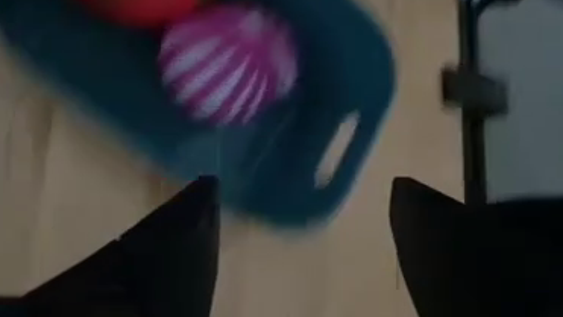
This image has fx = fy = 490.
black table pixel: Black table not visible
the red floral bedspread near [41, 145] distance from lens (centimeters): Red floral bedspread not visible
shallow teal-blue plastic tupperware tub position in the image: [295, 169]
